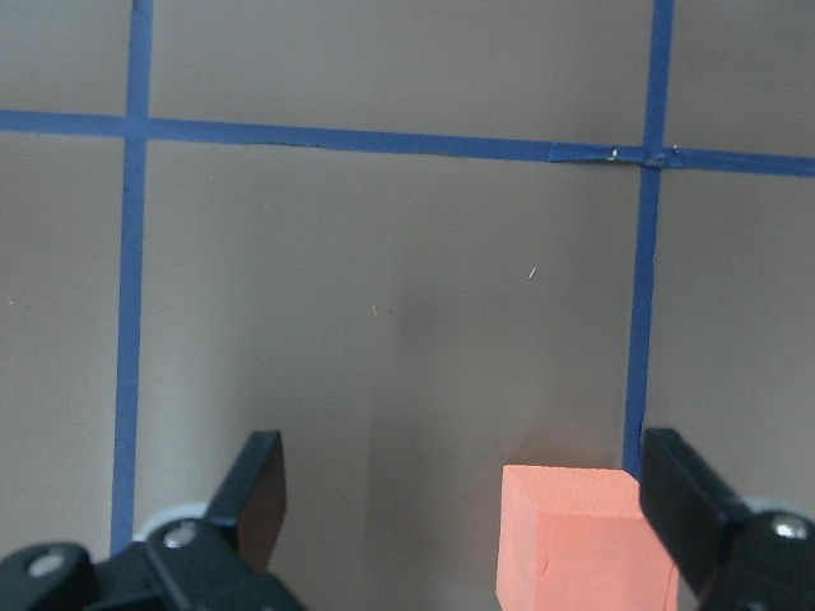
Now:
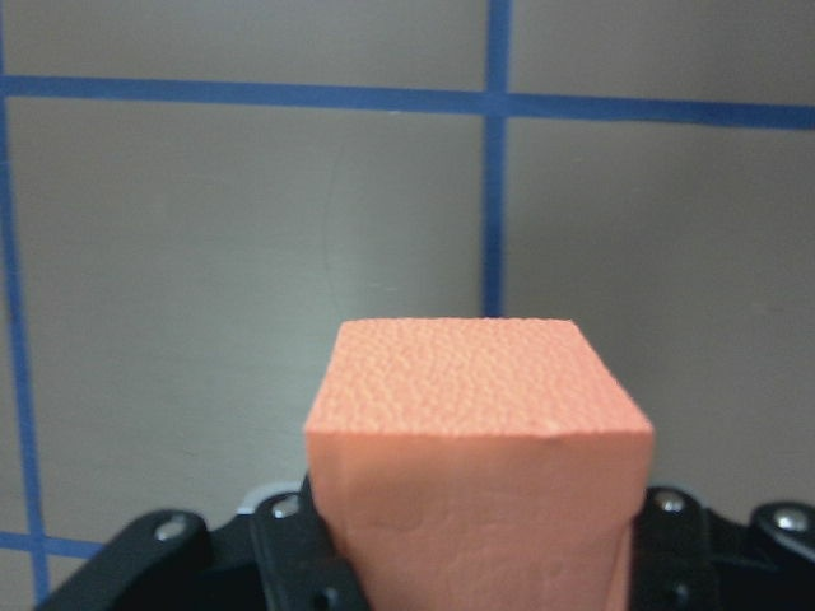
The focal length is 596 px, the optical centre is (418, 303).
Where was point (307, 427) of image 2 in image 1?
moved
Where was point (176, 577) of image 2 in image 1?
on the gripper
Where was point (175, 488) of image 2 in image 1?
out of view
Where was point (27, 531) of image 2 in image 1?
out of view
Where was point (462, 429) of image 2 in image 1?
moved
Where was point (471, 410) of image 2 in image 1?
moved
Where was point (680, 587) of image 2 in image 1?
on the gripper
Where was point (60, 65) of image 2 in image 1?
out of view
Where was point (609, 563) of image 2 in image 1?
on the gripper
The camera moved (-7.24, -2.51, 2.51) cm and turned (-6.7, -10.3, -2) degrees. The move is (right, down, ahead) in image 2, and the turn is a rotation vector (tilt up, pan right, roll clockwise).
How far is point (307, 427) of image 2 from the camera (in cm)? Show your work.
In image 1: it moved, so can't triangulate
Depth by eye ≈ 9.9 cm
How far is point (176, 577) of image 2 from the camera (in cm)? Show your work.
In image 1: it moves with the camera, so can't triangulate
Depth by eye ≈ 9.2 cm
